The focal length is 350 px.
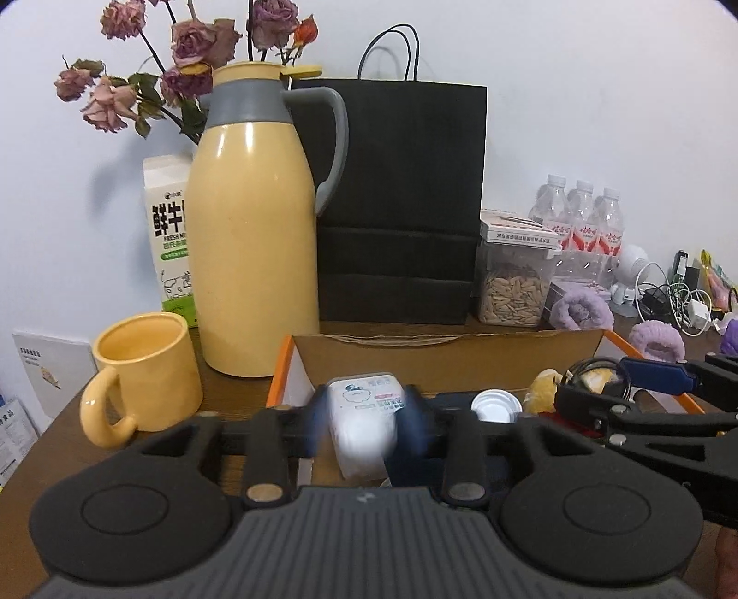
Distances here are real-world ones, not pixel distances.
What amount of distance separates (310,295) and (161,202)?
0.220 metres

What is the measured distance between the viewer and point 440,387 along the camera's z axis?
31.5 centimetres

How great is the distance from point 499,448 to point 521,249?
37.2 cm

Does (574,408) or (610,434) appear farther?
(574,408)

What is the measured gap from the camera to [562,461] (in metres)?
0.064

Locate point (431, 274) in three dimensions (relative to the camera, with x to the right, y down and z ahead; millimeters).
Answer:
(85, -44, 450)

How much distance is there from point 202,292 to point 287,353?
0.125 meters

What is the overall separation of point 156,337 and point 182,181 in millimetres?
196

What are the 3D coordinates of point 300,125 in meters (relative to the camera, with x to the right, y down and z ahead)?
(-0.085, -0.234, 0.391)

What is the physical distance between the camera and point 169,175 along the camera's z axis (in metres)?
0.354

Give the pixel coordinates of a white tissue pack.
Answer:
(367,394)

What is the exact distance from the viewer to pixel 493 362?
30.6 cm

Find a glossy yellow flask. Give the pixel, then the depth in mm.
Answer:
(254, 249), 293 mm

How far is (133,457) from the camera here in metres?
0.061

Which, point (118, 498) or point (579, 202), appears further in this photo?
point (579, 202)

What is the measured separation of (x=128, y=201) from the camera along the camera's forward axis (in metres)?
0.512

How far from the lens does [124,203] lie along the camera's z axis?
1.684ft

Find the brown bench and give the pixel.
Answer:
(42, 443)

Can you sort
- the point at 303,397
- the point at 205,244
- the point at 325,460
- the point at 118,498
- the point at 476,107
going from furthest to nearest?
the point at 476,107 > the point at 205,244 > the point at 303,397 > the point at 325,460 > the point at 118,498

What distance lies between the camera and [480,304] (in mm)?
471
